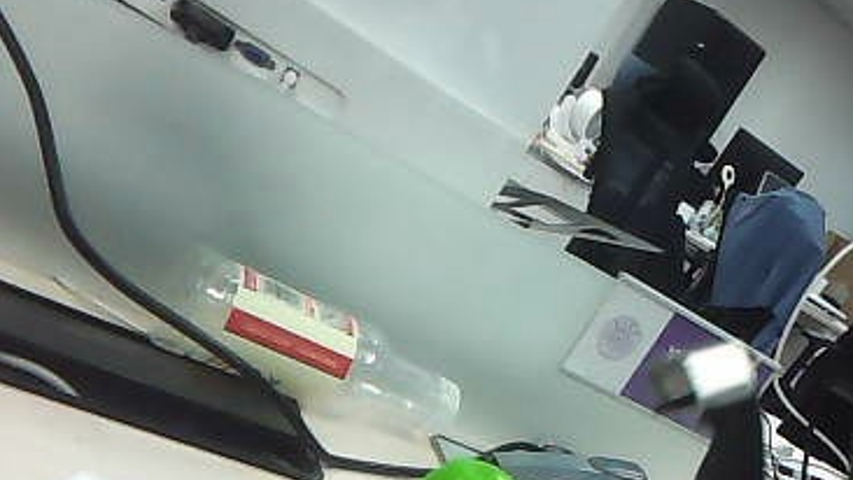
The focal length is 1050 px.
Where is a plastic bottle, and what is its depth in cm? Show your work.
Position in the image: (327, 355)
Edges: (194, 295), (453, 419)
Span in pixels = sqrt((453 - 194)^2 + (419 - 295)^2) = 287 px
Actual span: about 19.4 cm
Distance = focal length * actual span / span in pixels = 1050 * 19.4 / 287 = 71.0 cm
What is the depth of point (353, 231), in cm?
70.5
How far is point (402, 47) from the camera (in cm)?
79.8
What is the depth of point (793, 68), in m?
6.731
